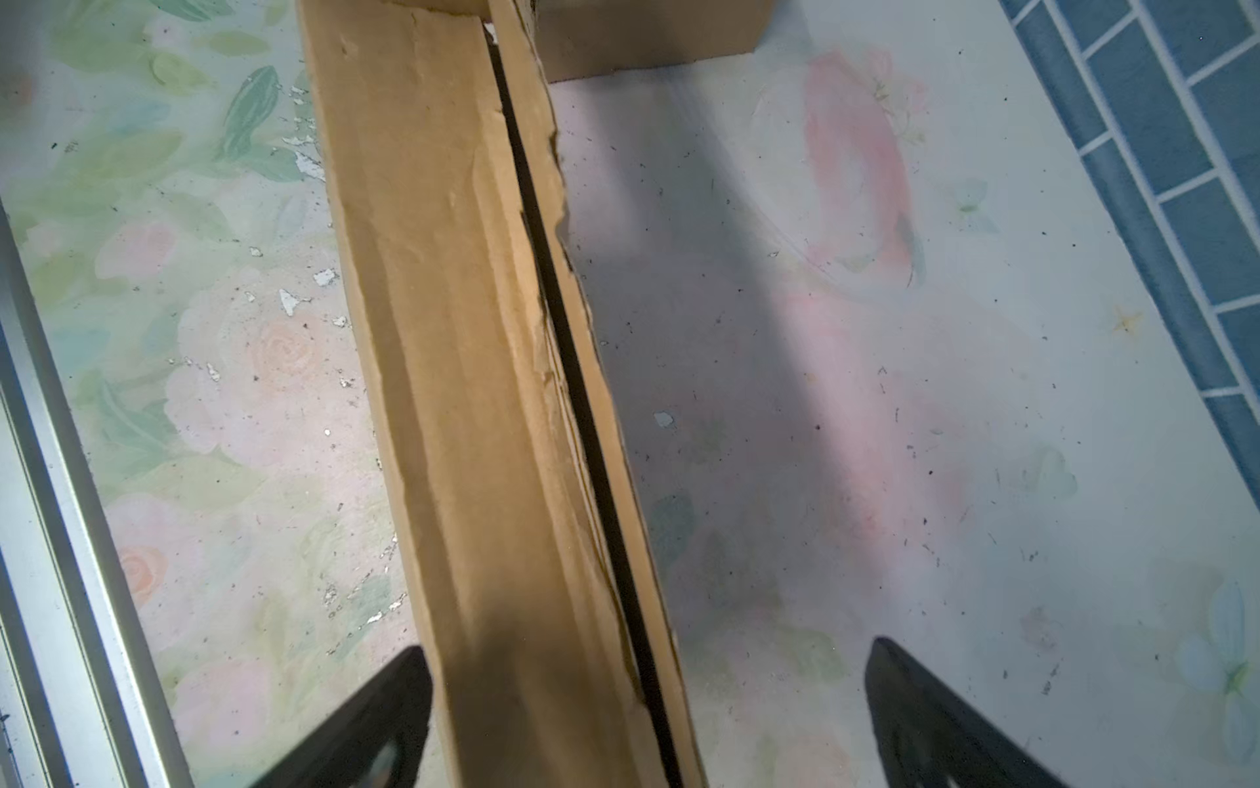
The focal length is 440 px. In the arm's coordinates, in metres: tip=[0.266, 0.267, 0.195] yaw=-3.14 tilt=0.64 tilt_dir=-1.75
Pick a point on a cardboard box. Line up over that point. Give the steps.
Cardboard box: at (522, 537)
Spot straight below the gripper: (625, 635)
Gap right in the picture ≈ -0.027 m
Gap up in the picture ≈ 0.023 m
Picture right, in the arm's axes = (cos(yaw), sin(yaw)) = (cos(-3.14), sin(-3.14)) = (-1.000, -0.002)
Picture up, in the arm's axes = (-sin(yaw), cos(yaw)) = (0.002, -1.000)
Move = gap right × picture right + gap up × picture up = -0.027 × (-1.000, -0.002) + 0.023 × (0.002, -1.000) = (0.027, -0.023) m
Target = tip + move = (0.266, 0.267) + (0.027, -0.023) = (0.293, 0.244) m
Distance to move = √(0.027² + (-0.023)²) = 0.035 m
Lined up before moving (within 0.02 m)? 0.035 ≥ 0.02, so no
